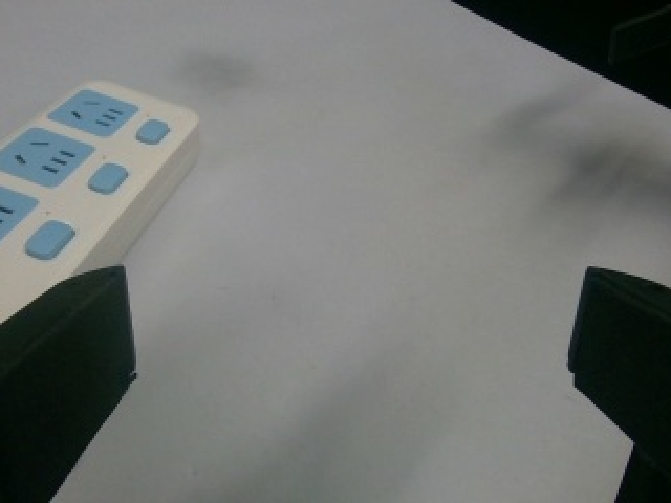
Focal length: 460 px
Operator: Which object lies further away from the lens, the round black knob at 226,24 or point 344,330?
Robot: not in view
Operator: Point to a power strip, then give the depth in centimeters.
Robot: 22,204, 18 cm
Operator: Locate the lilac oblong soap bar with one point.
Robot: not in this picture
